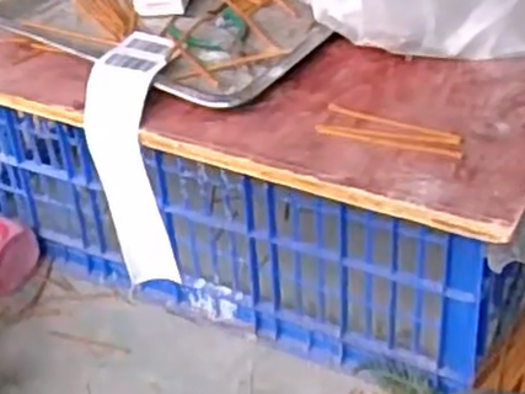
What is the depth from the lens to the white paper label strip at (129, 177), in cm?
85.3
